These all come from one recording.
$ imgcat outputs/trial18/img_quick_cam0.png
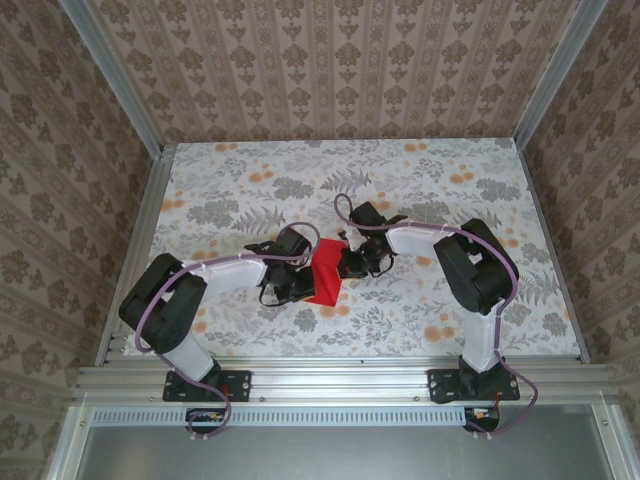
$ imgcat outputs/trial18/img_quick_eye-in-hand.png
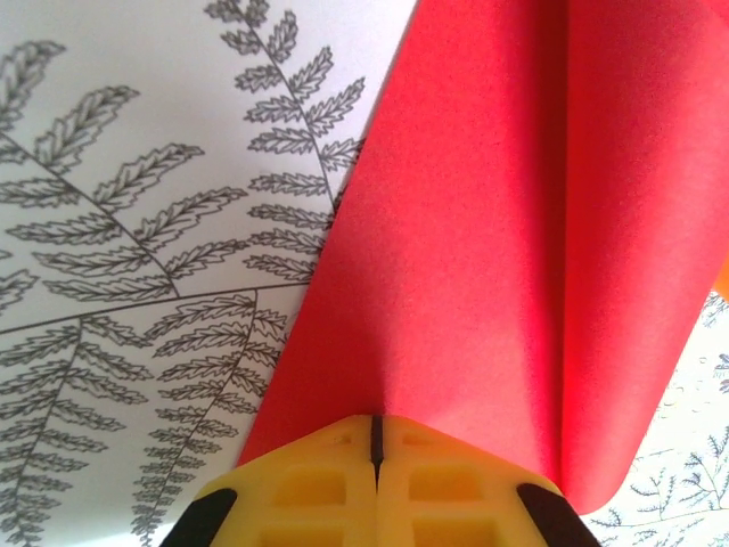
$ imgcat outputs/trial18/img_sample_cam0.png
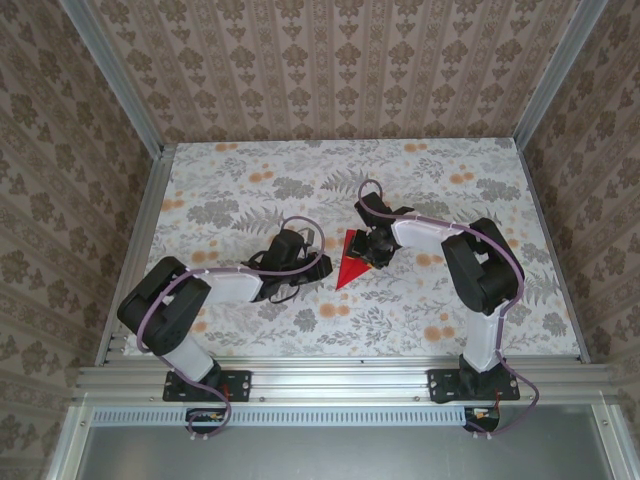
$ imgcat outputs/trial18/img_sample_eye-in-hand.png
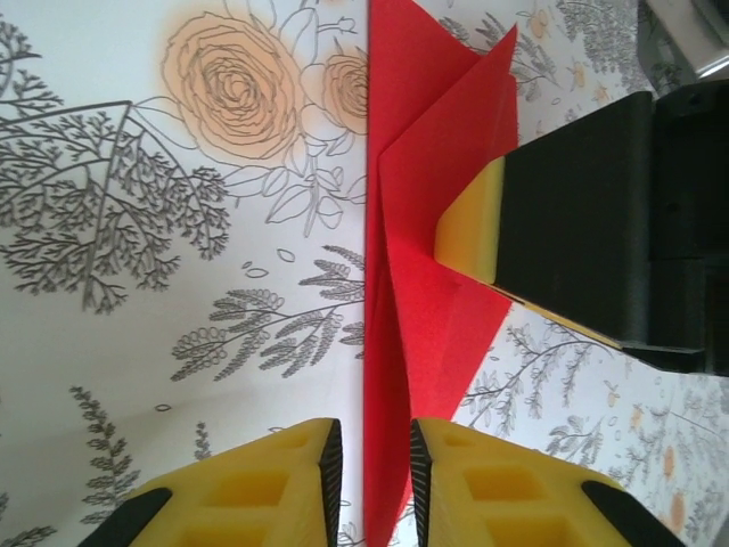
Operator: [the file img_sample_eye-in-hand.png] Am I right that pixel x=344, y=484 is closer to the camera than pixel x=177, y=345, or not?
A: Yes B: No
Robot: B
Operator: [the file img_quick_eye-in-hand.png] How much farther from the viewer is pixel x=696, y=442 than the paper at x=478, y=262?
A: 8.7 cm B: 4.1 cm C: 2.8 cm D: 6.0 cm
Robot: A
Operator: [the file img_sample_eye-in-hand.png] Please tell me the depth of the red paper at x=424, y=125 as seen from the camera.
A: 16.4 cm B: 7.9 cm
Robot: A
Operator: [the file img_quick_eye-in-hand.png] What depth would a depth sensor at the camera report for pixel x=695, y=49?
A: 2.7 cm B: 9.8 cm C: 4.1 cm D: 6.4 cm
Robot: D
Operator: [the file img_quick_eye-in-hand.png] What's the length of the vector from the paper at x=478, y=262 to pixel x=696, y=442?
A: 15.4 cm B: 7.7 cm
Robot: A
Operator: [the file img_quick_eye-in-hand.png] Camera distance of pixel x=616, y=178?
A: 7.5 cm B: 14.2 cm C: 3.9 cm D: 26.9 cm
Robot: A
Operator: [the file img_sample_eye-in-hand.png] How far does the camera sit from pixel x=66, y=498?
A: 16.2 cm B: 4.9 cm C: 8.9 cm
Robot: C
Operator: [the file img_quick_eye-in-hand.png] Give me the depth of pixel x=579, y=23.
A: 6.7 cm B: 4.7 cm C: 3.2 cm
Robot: A
